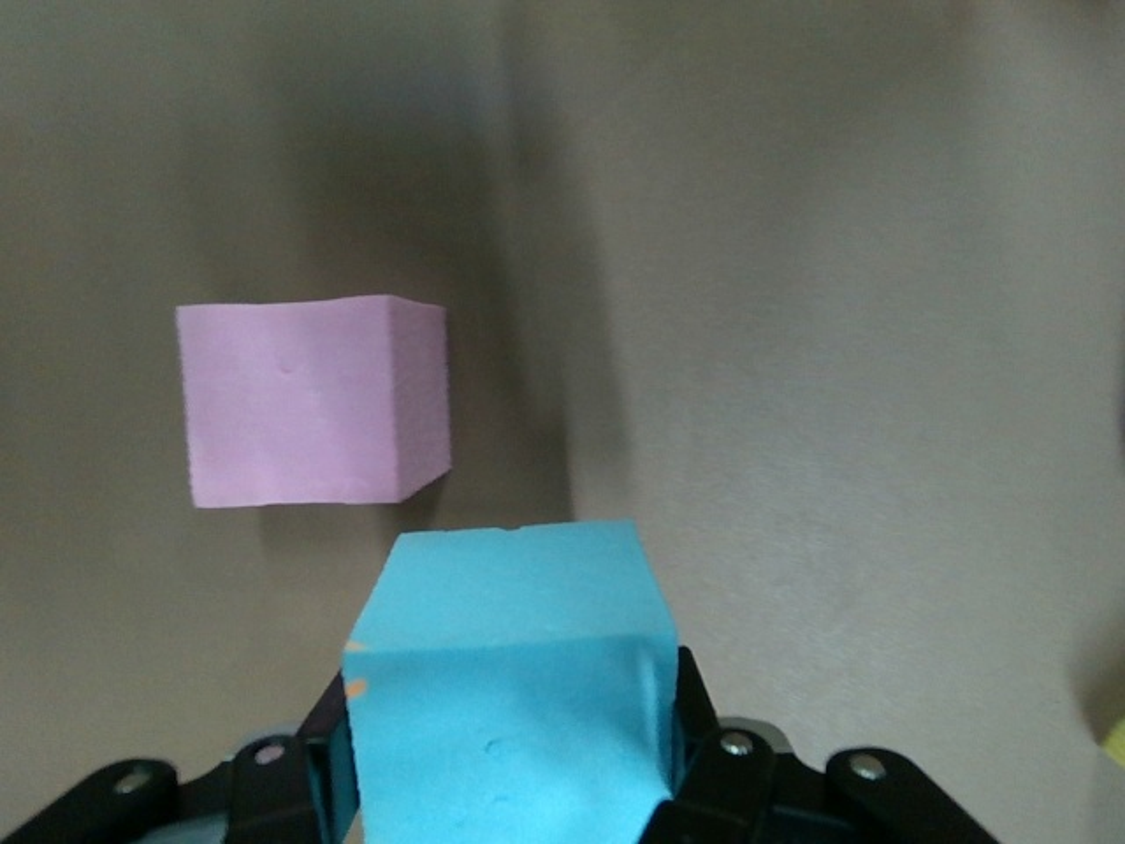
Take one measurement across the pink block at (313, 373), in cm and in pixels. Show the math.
Real size ≈ 5.6 cm
Edges: (310, 300), (321, 504)
Apparent size = √((321 - 310)² + (504 - 300)²) = 204 px
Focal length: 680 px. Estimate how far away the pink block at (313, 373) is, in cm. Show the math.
Depth = focal length · real size / apparent size = 680 · 5.6 / 204 = 18.7 cm
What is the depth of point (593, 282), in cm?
23.9
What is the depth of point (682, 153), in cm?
23.2
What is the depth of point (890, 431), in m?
0.237
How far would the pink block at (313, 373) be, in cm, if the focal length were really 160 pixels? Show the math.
Depth = focal length · real size / apparent size = 160 · 5.6 / 204 = 4.4 cm
